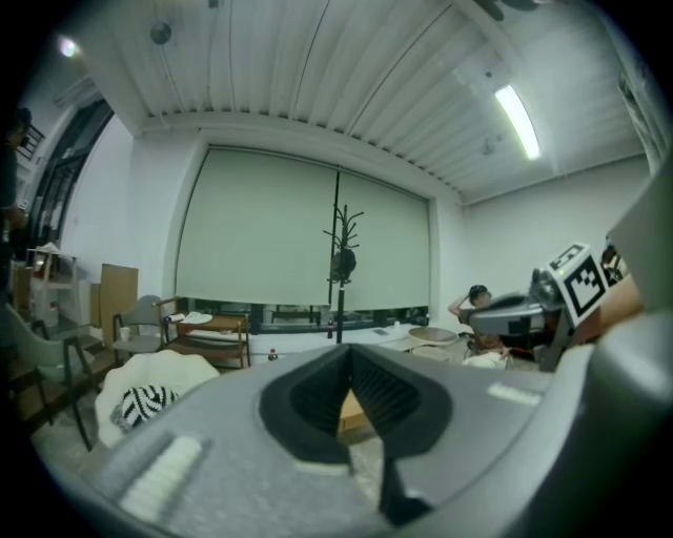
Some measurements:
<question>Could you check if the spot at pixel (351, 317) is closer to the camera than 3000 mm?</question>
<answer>Yes</answer>
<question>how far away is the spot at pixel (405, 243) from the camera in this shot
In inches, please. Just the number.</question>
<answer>87.4</answer>
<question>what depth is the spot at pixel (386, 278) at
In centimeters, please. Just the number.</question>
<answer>204.5</answer>
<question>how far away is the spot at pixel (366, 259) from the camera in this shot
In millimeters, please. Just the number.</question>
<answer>1945</answer>
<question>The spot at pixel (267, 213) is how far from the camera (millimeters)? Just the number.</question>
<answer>1550</answer>
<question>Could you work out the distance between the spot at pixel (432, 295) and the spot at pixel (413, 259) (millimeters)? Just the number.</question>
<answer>683</answer>
